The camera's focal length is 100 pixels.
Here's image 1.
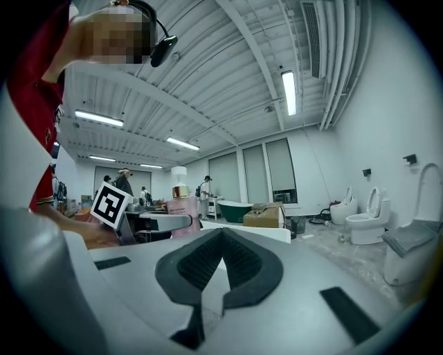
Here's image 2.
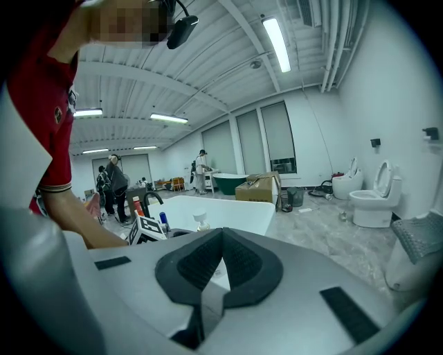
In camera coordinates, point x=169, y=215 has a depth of 1.28 m.
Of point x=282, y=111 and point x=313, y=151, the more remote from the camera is point x=282, y=111.
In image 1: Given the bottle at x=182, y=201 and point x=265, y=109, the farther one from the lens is point x=265, y=109.
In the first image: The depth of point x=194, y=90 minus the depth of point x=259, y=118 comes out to -0.96 m.
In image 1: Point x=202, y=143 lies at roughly 3.95 m from the camera.
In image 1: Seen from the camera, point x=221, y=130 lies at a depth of 3.09 m.
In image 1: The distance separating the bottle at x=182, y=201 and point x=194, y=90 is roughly 2.34 m.
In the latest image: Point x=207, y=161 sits 4.49 m from the camera.
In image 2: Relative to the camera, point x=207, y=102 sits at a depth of 2.53 m.
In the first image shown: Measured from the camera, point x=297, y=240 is 1.52 m away.
